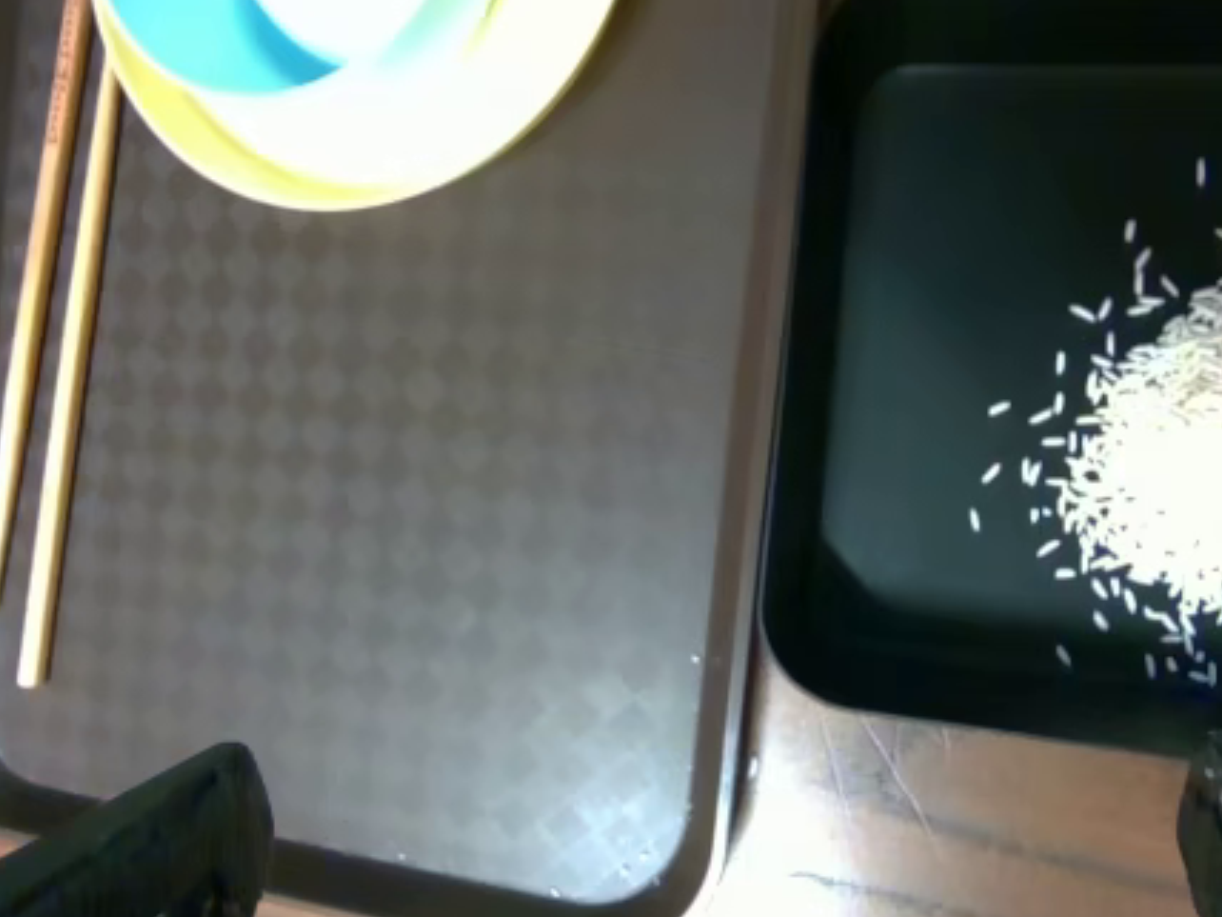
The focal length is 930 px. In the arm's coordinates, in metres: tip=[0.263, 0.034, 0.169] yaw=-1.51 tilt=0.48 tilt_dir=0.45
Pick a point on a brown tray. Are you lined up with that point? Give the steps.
Brown tray: pixel (418, 487)
Where the gripper would land: (830, 610)
Offset right in the picture ≈ -0.131 m
Offset up in the picture ≈ 0.036 m
Picture right, in the arm's axes = (cos(yaw), sin(yaw)) = (cos(-1.51), sin(-1.51)) = (0.061, -0.998)
Picture up, in the arm's axes = (-sin(yaw), cos(yaw)) = (0.998, 0.061)
Move = offset right × picture right + offset up × picture up = -0.131 × (0.061, -0.998) + 0.036 × (0.998, 0.061) = (0.028, 0.133) m
New position = tip + move = (0.263, 0.034) + (0.028, 0.133) = (0.291, 0.167) m
Length of the move = √(0.028² + 0.133²) = 0.136 m
Lined up (within 0.02 m)? 0.136 ≥ 0.02, so no
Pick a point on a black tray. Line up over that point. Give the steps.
Black tray: pixel (1020, 95)
Where the gripper would land: (830, 610)
Offset right in the picture ≈ 0.054 m
Offset up in the picture ≈ 0.145 m
Picture right, in the arm's axes = (cos(yaw), sin(yaw)) = (cos(-1.51), sin(-1.51)) = (0.061, -0.998)
Picture up, in the arm's axes = (-sin(yaw), cos(yaw)) = (0.998, 0.061)
Move = offset right × picture right + offset up × picture up = 0.054 × (0.061, -0.998) + 0.145 × (0.998, 0.061) = (0.148, -0.045) m
New position = tip + move = (0.263, 0.034) + (0.148, -0.045) = (0.411, -0.011) m
Length of the move = √(0.148² + (-0.045)²) = 0.155 m
Lined up before moving (within 0.02 m)? 0.155 ≥ 0.02, so no
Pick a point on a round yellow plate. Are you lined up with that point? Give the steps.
Round yellow plate: pixel (526, 89)
Where the gripper would land: (830, 610)
Offset right in the picture ≈ -0.091 m
Offset up in the picture ≈ 0.157 m
Picture right, in the arm's axes = (cos(yaw), sin(yaw)) = (cos(-1.51), sin(-1.51)) = (0.061, -0.998)
Picture up, in the arm's axes = (-sin(yaw), cos(yaw)) = (0.998, 0.061)
Move = offset right × picture right + offset up × picture up = -0.091 × (0.061, -0.998) + 0.157 × (0.998, 0.061) = (0.151, 0.100) m
New position = tip + move = (0.263, 0.034) + (0.151, 0.100) = (0.414, 0.134) m
Length of the move = √(0.151² + 0.100²) = 0.181 m
Lined up (within 0.02 m)? 0.181 ≥ 0.02, so no
